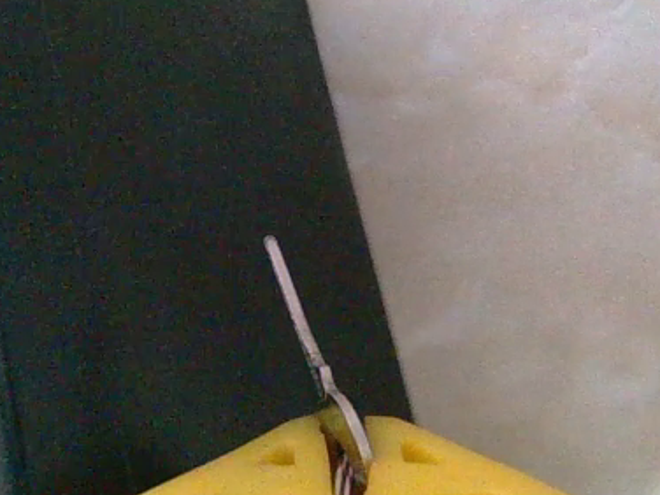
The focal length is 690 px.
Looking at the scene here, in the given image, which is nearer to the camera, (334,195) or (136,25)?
(136,25)

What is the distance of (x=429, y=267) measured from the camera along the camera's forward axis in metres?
0.143

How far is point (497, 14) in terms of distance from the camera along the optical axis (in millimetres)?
130

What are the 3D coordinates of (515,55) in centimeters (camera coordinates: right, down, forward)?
(3.5, -3.7, 12.9)

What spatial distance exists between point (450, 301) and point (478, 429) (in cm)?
2.6

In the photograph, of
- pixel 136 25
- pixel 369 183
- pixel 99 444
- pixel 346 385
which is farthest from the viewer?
pixel 369 183

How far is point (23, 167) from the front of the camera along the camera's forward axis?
88 mm

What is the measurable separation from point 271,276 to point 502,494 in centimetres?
5.8

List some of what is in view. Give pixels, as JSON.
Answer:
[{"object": "thin silvery key", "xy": [297, 306]}]

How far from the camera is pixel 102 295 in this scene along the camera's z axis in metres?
0.092

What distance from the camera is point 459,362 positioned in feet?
0.460

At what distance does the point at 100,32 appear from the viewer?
4.06 inches

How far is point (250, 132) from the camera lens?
0.410 ft

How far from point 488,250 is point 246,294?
5.0cm

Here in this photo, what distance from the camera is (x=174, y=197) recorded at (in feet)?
0.349

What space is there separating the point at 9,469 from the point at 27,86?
0.157 ft

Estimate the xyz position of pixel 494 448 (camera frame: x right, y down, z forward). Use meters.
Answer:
(0.032, 0.039, 0.137)

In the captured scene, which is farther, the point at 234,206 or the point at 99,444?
the point at 234,206
